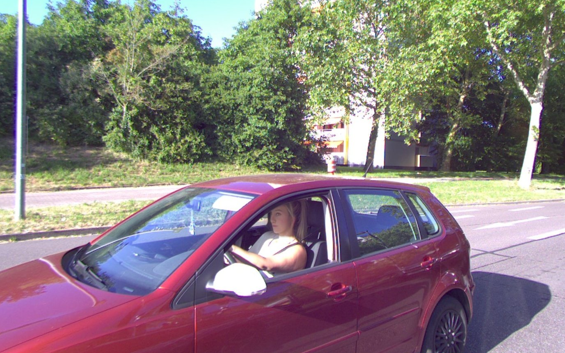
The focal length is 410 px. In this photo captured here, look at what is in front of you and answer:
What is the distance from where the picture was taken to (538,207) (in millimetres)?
15453

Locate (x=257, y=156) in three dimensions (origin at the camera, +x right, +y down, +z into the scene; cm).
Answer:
(-134, -108, 2228)

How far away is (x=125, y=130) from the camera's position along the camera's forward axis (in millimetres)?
19616

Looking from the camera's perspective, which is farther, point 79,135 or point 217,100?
point 217,100

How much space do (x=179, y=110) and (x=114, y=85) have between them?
3.18 meters

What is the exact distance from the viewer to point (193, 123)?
22142 mm

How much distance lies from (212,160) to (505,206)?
544 inches

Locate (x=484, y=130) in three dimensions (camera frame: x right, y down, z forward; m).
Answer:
(20.82, -4.59, 41.15)

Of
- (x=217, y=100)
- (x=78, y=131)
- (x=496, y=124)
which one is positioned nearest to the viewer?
(x=78, y=131)

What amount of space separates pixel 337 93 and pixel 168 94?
8.74 metres

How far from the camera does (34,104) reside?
18.9m

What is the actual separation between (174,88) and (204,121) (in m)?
2.72

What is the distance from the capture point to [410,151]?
48224 millimetres

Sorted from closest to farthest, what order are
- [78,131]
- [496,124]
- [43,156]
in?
1. [43,156]
2. [78,131]
3. [496,124]

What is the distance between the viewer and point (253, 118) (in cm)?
2212

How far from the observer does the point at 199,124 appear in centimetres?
2577

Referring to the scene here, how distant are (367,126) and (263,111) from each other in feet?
85.1

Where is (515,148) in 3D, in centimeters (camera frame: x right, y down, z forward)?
(2251, -263, 3855)

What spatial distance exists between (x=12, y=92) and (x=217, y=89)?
30.9ft

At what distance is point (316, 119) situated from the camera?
933 inches

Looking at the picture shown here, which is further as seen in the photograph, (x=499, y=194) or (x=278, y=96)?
(x=278, y=96)

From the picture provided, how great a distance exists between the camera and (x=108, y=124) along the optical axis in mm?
18913

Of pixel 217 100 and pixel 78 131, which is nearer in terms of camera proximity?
pixel 78 131
